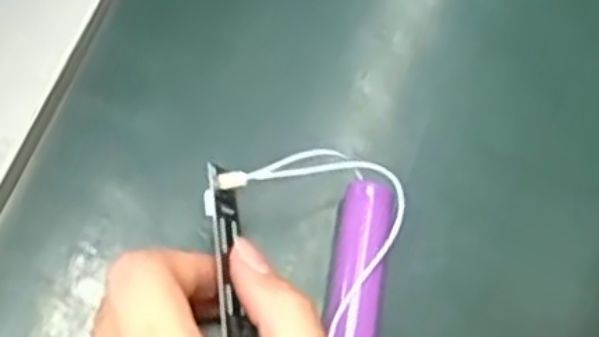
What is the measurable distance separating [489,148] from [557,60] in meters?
0.051

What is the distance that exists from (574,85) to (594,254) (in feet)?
0.229

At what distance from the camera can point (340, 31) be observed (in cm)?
38.1

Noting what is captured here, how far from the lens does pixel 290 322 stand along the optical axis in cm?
29.0

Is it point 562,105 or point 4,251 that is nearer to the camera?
point 4,251

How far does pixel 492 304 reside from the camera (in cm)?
34.3

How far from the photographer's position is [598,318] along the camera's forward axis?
34.6 centimetres

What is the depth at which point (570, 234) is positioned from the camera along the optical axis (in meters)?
0.354

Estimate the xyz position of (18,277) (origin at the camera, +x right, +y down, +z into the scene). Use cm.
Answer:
(-10.3, 4.0, 33.1)

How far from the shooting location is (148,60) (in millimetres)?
366

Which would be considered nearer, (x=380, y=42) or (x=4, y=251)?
(x=4, y=251)

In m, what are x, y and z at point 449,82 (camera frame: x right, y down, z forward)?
(0.060, -0.035, 0.371)

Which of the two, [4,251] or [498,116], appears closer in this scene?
[4,251]

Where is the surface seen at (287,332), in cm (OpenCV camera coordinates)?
(-0.4, 5.1, 28.8)

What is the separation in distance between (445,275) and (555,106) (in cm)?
8.6

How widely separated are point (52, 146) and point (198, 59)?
2.71 inches

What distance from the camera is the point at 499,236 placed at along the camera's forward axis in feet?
1.143

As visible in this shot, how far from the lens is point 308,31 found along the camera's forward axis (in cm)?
38.0

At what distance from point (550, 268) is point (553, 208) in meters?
0.023

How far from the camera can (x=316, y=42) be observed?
0.378 meters
